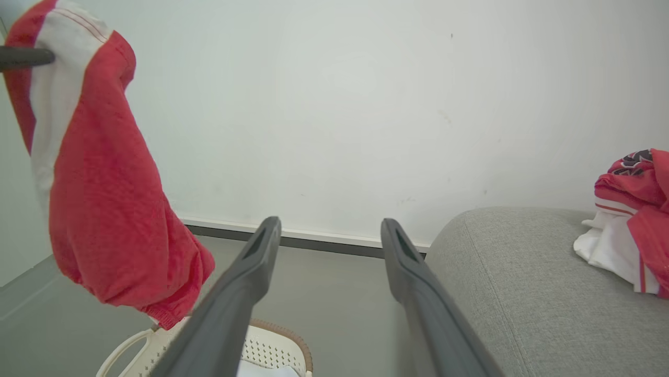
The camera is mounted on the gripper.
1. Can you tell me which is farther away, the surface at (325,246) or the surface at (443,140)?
surface at (325,246)
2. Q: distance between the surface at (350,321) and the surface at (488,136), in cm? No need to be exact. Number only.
53
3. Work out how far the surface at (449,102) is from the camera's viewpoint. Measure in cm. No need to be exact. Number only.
55
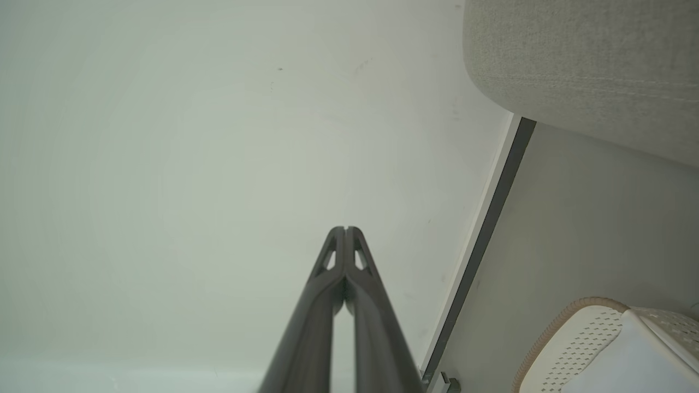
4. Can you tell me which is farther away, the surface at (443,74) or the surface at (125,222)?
surface at (125,222)
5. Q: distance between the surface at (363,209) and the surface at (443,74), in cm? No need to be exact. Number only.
35
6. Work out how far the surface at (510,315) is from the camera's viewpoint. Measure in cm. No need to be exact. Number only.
67
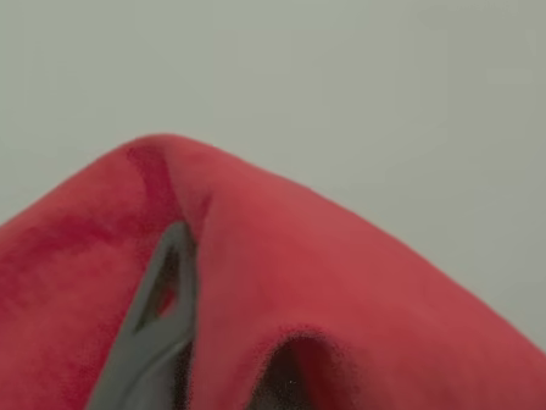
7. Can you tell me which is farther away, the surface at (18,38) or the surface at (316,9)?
surface at (316,9)
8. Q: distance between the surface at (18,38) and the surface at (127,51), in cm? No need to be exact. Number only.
8
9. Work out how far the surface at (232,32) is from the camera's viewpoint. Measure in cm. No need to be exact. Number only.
48
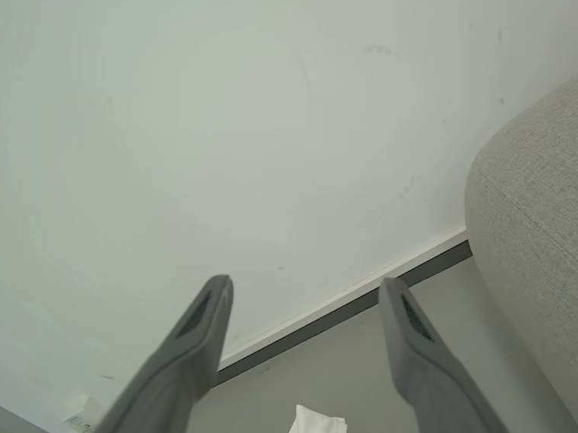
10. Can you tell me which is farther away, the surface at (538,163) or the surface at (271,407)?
surface at (271,407)
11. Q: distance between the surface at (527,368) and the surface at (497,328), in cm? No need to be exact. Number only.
9
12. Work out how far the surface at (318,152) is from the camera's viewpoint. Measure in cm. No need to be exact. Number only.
64
